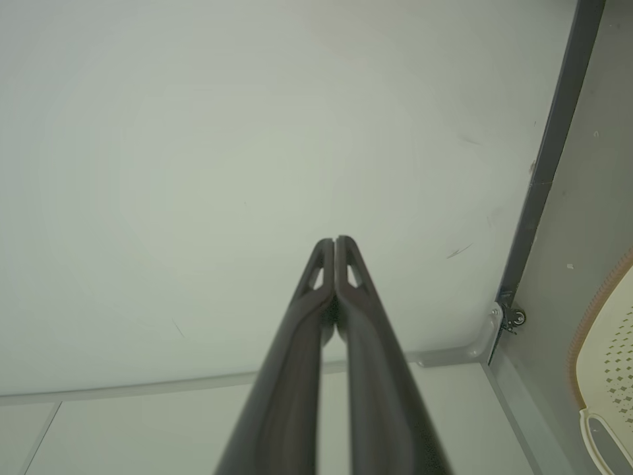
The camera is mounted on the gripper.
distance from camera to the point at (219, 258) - 68.4 centimetres
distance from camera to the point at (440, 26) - 46.0 centimetres
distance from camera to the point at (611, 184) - 49.5 centimetres
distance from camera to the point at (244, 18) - 43.9 centimetres
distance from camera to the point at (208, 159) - 55.6 centimetres
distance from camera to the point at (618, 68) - 45.0 centimetres
